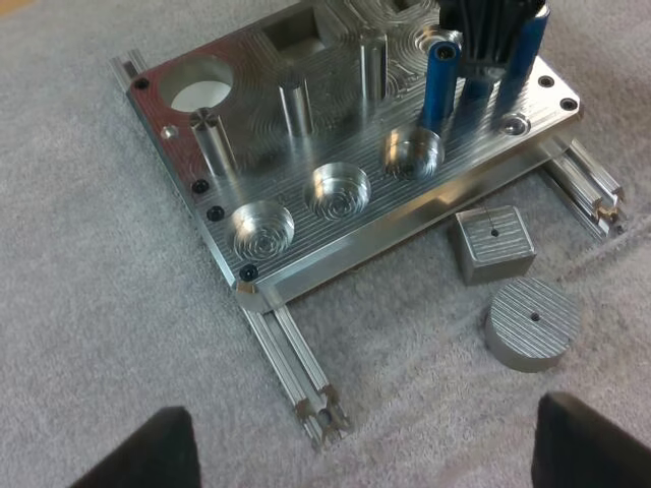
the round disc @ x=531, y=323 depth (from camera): 34 cm.
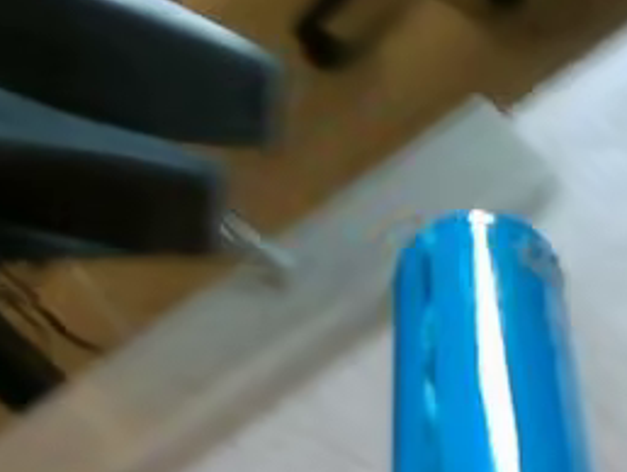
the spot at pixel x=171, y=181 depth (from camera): 25 cm.
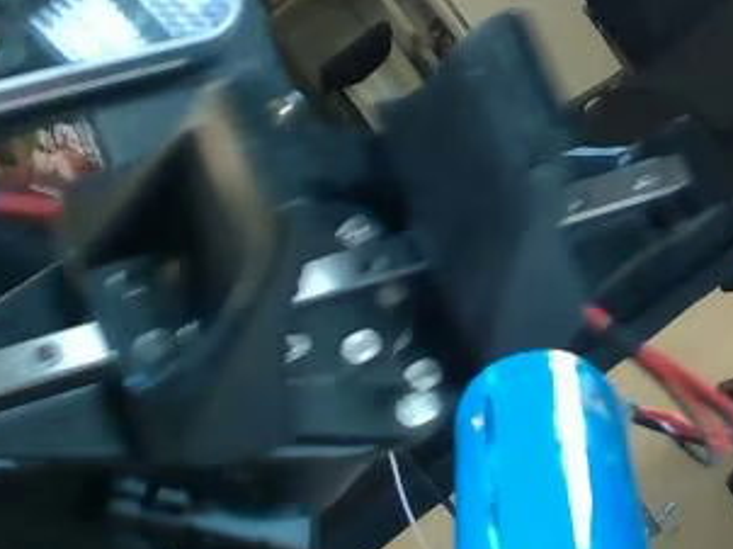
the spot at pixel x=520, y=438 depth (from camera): 12 cm.
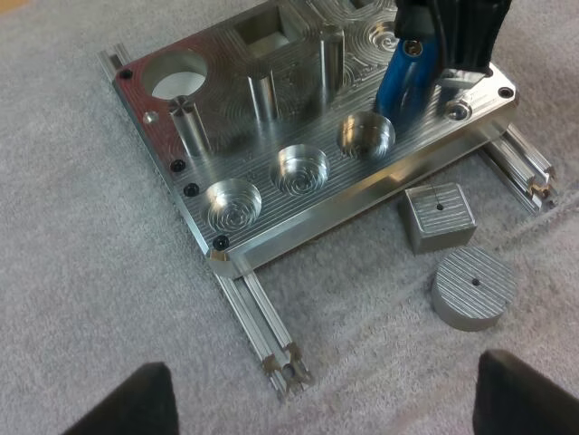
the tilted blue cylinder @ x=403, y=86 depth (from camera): 35 cm.
